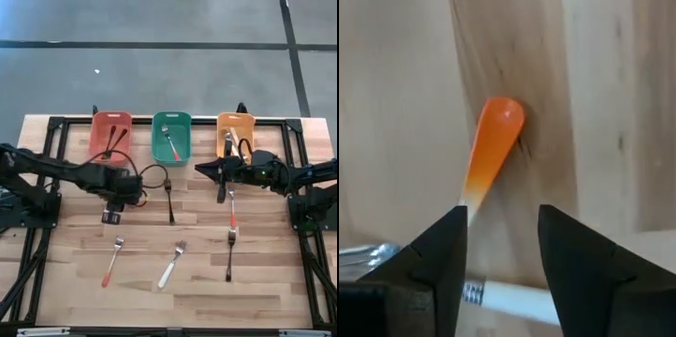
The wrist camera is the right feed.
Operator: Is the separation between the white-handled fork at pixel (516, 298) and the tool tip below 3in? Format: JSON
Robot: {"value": true}
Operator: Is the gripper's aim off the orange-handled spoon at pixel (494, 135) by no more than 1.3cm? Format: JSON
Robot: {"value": false}
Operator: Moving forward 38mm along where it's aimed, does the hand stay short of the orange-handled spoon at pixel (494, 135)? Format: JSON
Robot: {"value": false}
